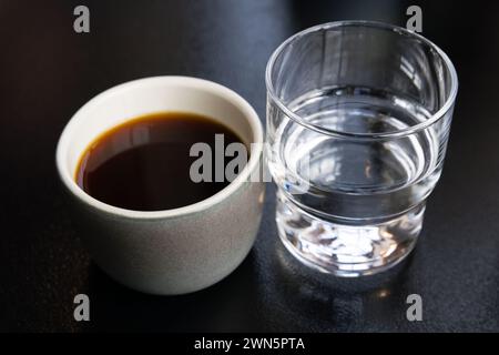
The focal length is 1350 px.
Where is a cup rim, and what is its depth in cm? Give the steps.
Position in the image: (173, 211)
Opposite edges: (55, 164), (262, 131)
Size in the image = √((262 − 55)² + (164 − 131)²) = 210 px
True size ≈ 8.5 cm
Depth = focal length × true size ÷ size in the image = 1350 × 8.5 ÷ 210 = 54.6 cm
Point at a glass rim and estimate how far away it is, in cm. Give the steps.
Position in the image: (352, 133)
Opposite edges: (265, 73), (456, 89)
Size in the image = √((456 − 265)² + (89 − 73)²) = 192 px
True size ≈ 7.7 cm
Depth = focal length × true size ÷ size in the image = 1350 × 7.7 ÷ 192 = 54.1 cm
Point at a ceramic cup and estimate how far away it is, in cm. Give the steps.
Position in the image: (176, 230)
Opposite edges: (148, 79), (183, 292)
Size in the image = √((183 − 148)² + (292 − 79)²) = 216 px
True size ≈ 8.7 cm
Depth = focal length × true size ÷ size in the image = 1350 × 8.7 ÷ 216 = 54.4 cm
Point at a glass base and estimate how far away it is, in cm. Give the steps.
Position in the image: (347, 240)
Opposite edges: (279, 235), (415, 244)
Size in the image = √((415 − 279)² + (244 − 235)²) = 136 px
True size ≈ 5.8 cm
Depth = focal length × true size ÷ size in the image = 1350 × 5.8 ÷ 136 = 57.6 cm
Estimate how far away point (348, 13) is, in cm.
70.0
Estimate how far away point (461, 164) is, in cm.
61.7
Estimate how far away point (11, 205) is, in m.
0.607
